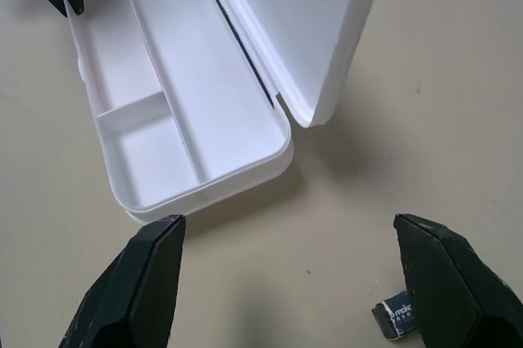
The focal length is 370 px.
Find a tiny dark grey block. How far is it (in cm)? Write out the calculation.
Position in the image: (396, 316)
Edges: (388, 299), (405, 334)
Size in pixels = √((405 - 388)² + (334 - 299)²) = 39 px
True size ≈ 1.5 cm
Distance = focal length · true size / size in pixels = 370 · 1.5 / 39 = 14.2 cm
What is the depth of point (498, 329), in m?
0.075
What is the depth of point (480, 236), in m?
0.173
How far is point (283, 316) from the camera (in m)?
0.162
